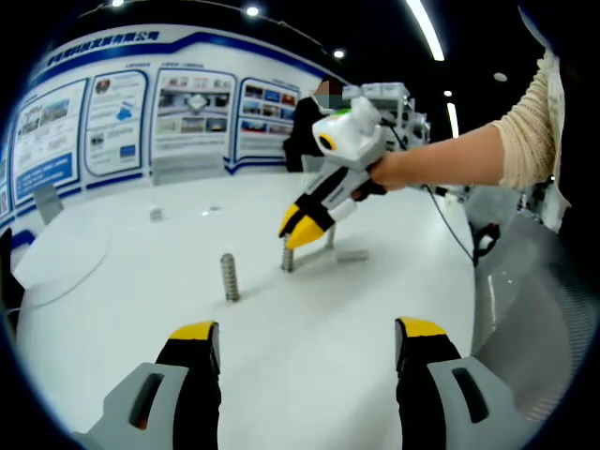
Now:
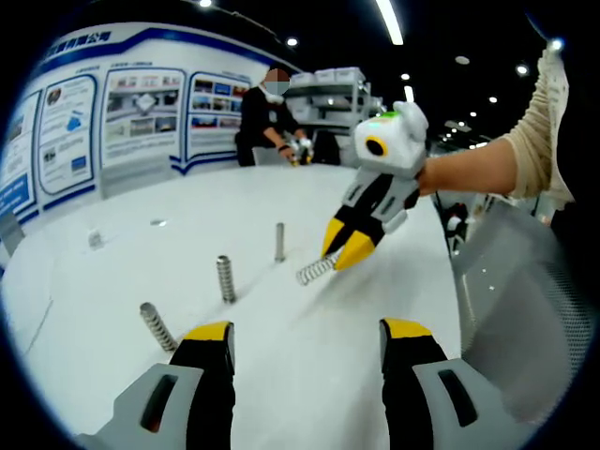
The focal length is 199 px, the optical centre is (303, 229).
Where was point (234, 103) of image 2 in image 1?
[284, 111]
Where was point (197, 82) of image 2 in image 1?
[247, 87]
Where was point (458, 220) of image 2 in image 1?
[490, 240]
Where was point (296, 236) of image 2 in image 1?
[343, 232]
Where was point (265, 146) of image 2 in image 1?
[314, 155]
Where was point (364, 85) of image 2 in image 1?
[408, 101]
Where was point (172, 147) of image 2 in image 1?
[221, 147]
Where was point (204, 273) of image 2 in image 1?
[265, 249]
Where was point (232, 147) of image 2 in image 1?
[280, 153]
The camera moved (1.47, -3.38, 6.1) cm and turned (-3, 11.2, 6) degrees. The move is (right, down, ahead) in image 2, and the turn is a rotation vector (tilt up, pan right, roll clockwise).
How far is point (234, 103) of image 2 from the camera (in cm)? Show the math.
Same point in image 1: (284, 111)
Lens distortion: too large to triangulate
Depth ≈ 210.1 cm
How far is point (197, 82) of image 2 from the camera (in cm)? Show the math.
Same point in image 1: (247, 87)
Lens distortion: too large to triangulate
Depth ≈ 153.9 cm
